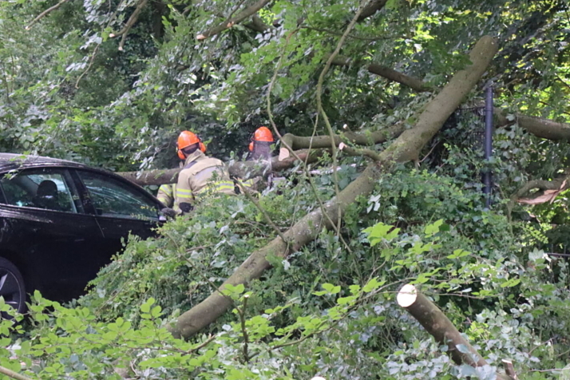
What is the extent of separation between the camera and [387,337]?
1002 cm

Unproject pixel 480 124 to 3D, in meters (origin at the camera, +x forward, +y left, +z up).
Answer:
(14.53, -1.78, 0.59)

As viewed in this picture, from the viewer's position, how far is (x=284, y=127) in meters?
19.2

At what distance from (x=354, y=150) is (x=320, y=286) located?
1130 millimetres

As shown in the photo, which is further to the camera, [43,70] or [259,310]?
[43,70]

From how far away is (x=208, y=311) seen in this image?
10.9 metres

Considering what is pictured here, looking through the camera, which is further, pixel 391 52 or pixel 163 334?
pixel 391 52

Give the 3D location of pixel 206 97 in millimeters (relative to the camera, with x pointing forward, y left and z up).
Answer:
(22023, 1078, 1264)

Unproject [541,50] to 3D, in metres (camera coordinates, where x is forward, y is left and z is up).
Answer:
(18.23, -2.93, 1.59)

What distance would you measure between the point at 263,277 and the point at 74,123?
11.5 metres

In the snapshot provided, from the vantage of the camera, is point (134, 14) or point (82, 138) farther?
point (82, 138)

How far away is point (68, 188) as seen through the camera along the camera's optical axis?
15.0m

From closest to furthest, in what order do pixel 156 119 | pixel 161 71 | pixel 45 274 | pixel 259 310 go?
1. pixel 259 310
2. pixel 45 274
3. pixel 161 71
4. pixel 156 119

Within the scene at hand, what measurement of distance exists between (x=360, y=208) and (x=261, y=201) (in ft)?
3.16

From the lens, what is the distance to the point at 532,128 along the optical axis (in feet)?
54.8

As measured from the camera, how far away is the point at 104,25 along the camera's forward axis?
1685cm

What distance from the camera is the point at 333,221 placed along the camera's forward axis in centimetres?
1234

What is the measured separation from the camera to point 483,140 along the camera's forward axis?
568 inches

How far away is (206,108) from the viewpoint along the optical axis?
1987 cm

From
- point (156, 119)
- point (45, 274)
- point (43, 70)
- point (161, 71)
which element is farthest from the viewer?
point (43, 70)

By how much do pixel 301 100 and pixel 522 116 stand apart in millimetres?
2456

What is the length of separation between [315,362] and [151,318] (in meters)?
0.85

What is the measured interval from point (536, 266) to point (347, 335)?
10.5ft
